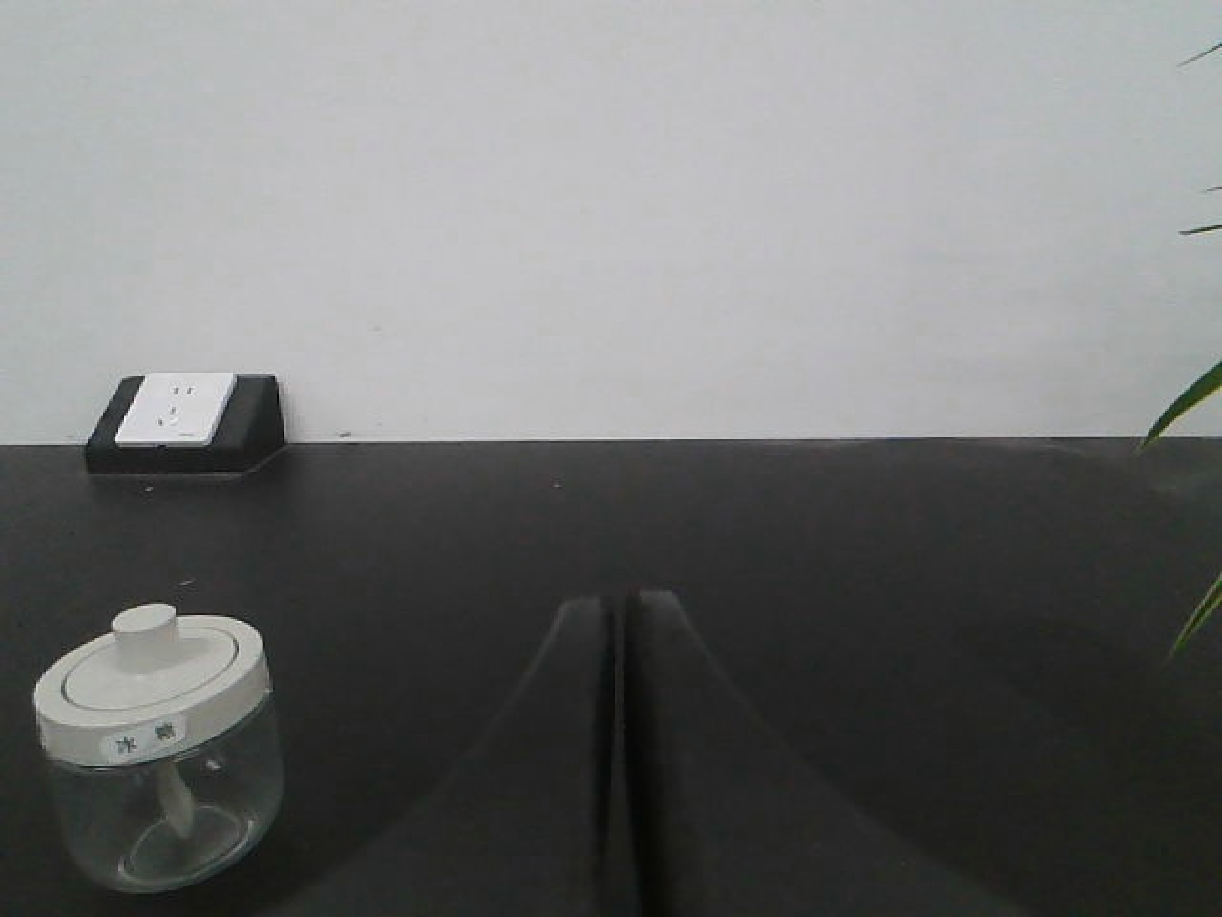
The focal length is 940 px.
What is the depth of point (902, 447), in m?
0.859
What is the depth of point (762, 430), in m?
0.895
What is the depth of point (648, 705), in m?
0.090
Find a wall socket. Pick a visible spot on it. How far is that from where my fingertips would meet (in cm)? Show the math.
Where the fingertips would meet: at (613, 662), depth ≈ 12.0 cm
Wall socket: at (176, 409), depth ≈ 86.5 cm
Forward = object depth - fingertip depth = 86.5 - 12.0 = 74.5 cm
Right of the fingertips ≈ -39.7 cm
Down from the fingertips ≈ -4.5 cm
Total distance = √(forward² + right² + down²) = √(74.5² + (-39.7)² + (-4.5)²) = 84.5 cm
